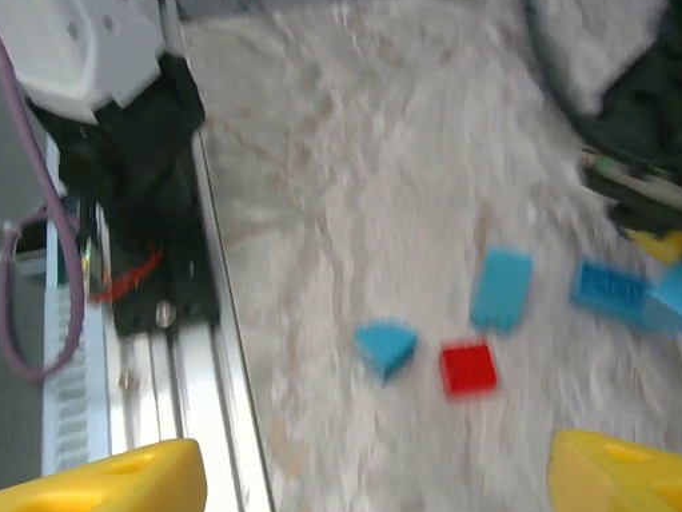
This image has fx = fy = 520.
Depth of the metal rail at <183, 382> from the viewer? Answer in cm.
35.5 centimeters
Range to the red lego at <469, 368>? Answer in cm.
34.0 centimeters
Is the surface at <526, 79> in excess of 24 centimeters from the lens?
Yes
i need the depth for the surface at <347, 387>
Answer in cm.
35.2 centimeters
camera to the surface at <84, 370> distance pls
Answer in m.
0.359 meters
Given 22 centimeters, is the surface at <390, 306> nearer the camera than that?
No
